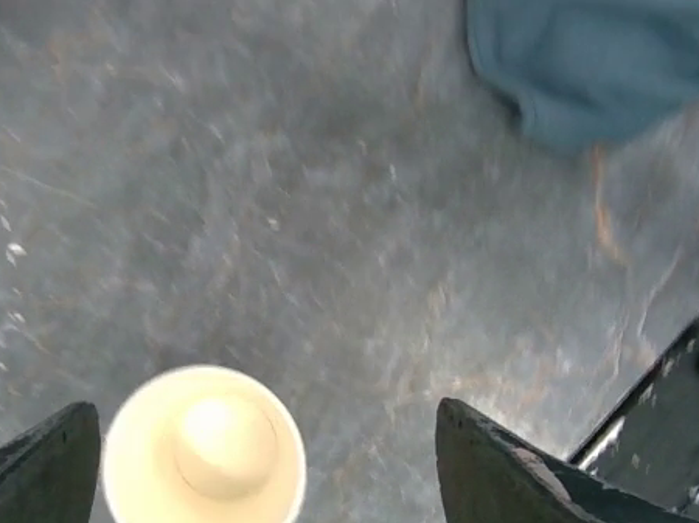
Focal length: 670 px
How far is the lidless cup at pixel (205, 467) in front of your fingers, counting only the gripper's forward direction?
Answer:
0.100 metres.
Do you need to move left to be aligned with the lidless cup at pixel (205, 467)? (yes/no)
Answer:
yes
